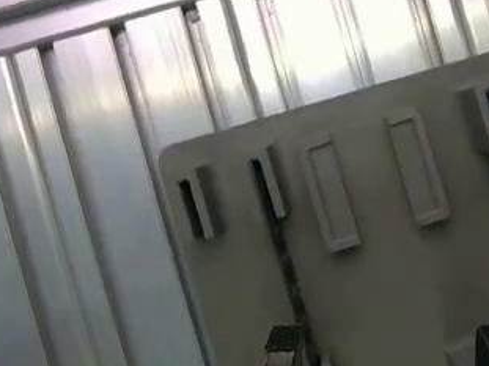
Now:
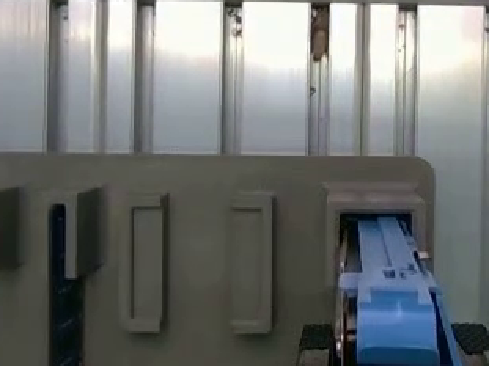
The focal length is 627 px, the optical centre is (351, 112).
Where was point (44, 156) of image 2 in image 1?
[218, 133]
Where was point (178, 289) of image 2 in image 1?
[361, 208]
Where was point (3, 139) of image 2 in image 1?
[179, 131]
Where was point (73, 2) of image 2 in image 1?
[200, 4]
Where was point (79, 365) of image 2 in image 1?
[300, 294]
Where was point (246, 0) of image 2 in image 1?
out of view
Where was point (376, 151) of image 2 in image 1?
[484, 49]
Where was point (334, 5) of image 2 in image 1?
out of view
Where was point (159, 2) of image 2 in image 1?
out of view
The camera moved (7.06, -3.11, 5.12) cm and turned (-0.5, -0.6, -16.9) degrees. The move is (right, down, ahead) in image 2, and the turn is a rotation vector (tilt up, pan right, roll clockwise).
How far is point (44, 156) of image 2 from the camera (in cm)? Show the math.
Same point in image 1: (218, 133)
Lens distortion: small
Corrected for the turn = (218, 133) rotated by (0.5, 0.6, 16.9) degrees = (225, 89)
Disparity in x = 225 - 44 = 181 px
Pixels from centre = 225 - 351 = -126 px
Depth = (focal length * move right - pixels from centre * move ahead) / disparity = (627 * 7.06 - (-126) * 5.12) / 181 = (4426.62 - (-645.12)) / 181 = 5071.74 / 181 = 28.0 cm
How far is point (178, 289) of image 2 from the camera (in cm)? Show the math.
Same point in image 1: (361, 208)
Lens distortion: small
Corrected for the turn = (361, 208) rotated by (0.5, 0.6, 16.9) degrees = (340, 202)
Disparity in x = 340 - 178 = 162 px
Pixels from centre = 340 - 351 = -11 px
Depth = (focal length * move right - pixels from centre * move ahead) / disparity = (627 * 7.06 - (-11) * 5.12) / 162 = (4426.62 - (-56.32)) / 162 = 4482.94 / 162 = 27.7 cm
